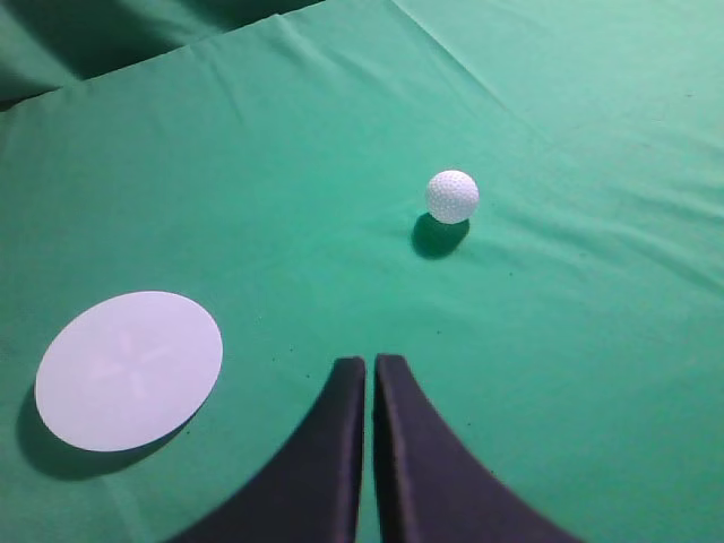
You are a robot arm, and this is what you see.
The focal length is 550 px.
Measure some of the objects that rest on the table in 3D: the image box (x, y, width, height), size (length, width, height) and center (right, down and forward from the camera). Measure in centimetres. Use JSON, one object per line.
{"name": "white golf ball", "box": [426, 170, 54, 54], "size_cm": [3.7, 2.9, 3.8], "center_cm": [6.9, -5.1, 41.6]}

